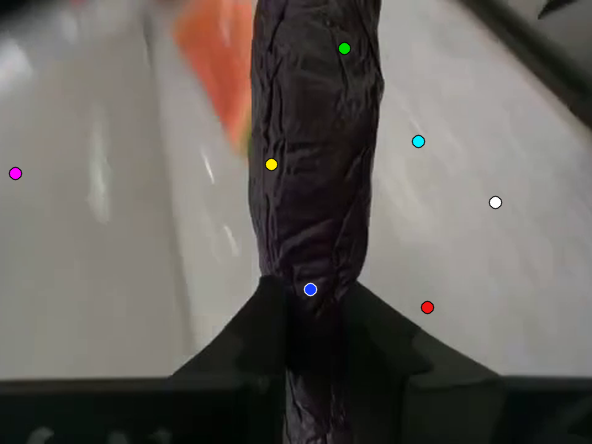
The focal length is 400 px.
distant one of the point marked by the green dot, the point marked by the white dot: The point marked by the white dot
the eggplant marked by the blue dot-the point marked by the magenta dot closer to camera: The eggplant marked by the blue dot
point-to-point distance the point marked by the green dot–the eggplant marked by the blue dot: 54 mm
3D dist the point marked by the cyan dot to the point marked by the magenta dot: 273 mm
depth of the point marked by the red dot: 171 mm
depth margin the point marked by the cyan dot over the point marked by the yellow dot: 115 mm
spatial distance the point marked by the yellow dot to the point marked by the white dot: 133 mm
